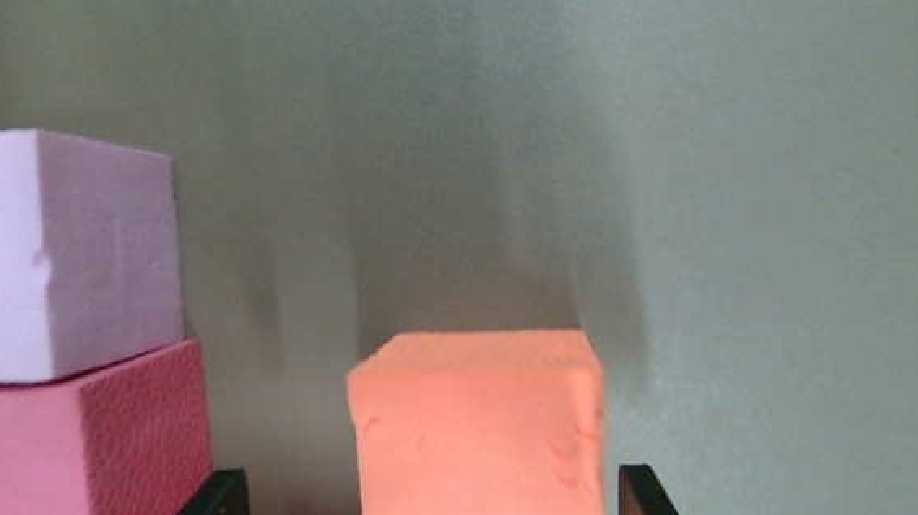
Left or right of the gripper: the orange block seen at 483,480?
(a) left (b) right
(b) right
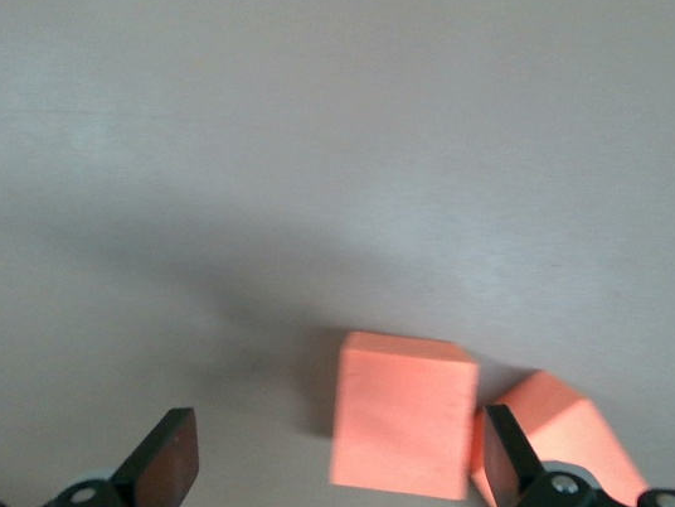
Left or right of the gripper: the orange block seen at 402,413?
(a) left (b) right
(b) right
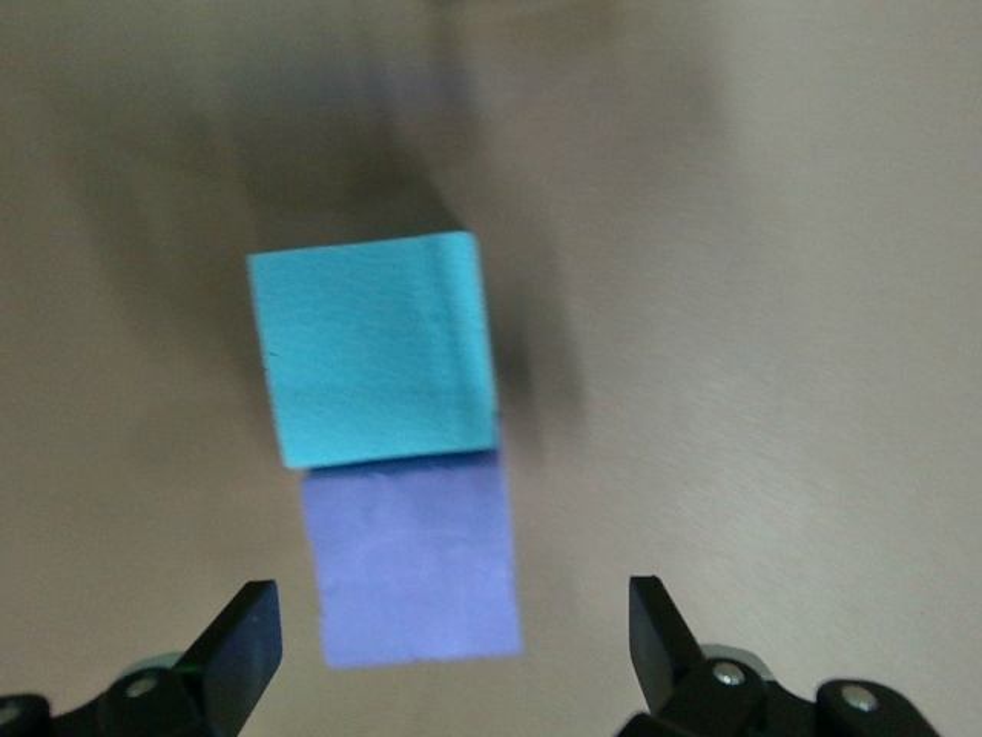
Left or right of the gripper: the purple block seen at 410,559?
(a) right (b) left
(b) left
